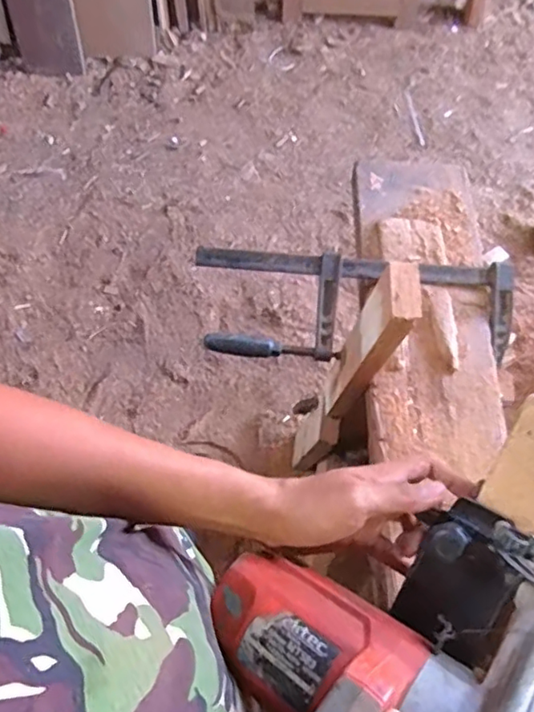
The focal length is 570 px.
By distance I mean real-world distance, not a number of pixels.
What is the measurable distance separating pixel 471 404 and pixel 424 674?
0.547 m

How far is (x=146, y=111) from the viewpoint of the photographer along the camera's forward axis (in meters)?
1.848

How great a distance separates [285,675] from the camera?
0.368 meters

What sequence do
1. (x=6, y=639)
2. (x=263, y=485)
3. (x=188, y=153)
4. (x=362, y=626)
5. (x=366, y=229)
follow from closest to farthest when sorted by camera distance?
(x=6, y=639) < (x=362, y=626) < (x=263, y=485) < (x=366, y=229) < (x=188, y=153)

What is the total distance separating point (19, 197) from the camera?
1.725 m

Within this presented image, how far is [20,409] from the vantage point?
0.406 metres

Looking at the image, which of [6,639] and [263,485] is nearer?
[6,639]

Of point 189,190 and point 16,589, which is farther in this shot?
point 189,190

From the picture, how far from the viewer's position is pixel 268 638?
0.379m

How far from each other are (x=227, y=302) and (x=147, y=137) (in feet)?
2.117

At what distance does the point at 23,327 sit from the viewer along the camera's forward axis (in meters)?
1.567

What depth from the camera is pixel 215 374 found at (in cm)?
153.2

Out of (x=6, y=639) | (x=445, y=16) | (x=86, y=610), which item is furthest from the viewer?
(x=445, y=16)

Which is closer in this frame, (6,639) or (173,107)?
(6,639)

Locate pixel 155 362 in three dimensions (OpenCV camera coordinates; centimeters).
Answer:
(-29.9, 1.6, 153.9)

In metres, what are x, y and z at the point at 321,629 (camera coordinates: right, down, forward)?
(0.036, 0.180, 0.375)

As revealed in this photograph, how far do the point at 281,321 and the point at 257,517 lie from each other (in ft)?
3.925

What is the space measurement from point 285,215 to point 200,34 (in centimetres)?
76.9

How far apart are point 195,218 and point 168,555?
141.3 cm

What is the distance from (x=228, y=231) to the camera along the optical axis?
169.4 cm

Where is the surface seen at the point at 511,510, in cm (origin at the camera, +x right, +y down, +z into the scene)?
(17.7, 11.2, 41.4)

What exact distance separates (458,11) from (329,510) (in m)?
2.181

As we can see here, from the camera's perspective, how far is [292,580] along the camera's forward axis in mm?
402
